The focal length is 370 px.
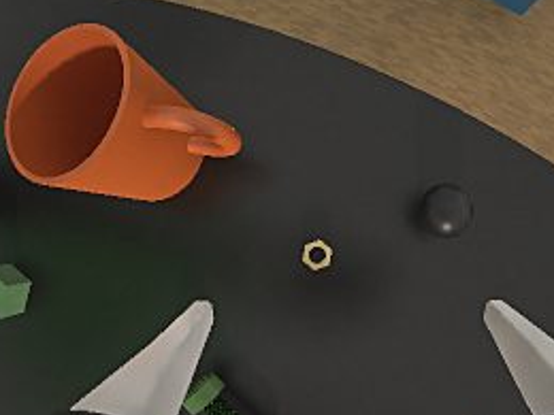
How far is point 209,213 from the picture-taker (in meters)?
0.234

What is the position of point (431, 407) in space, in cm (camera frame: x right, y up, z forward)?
(10.3, -13.8, 20.9)

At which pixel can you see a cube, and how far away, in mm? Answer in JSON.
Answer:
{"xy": [5, 290], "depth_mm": 221}

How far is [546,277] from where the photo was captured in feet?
0.668

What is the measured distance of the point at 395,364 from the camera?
214 millimetres

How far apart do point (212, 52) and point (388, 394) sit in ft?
0.868

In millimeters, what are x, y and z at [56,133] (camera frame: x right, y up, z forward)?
(-126, 43, 181)

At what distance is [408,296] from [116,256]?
0.654ft

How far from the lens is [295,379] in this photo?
0.727 feet

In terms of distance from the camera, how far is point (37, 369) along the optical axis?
247 mm

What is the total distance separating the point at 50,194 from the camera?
0.251 metres

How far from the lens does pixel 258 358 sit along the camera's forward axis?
225mm

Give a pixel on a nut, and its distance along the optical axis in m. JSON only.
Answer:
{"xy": [310, 260], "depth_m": 0.216}

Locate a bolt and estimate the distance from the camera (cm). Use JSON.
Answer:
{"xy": [218, 407], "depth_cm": 20.8}

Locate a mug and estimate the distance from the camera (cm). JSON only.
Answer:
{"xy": [84, 107], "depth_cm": 20.0}

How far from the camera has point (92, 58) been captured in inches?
6.69

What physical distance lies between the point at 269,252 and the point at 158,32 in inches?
7.18
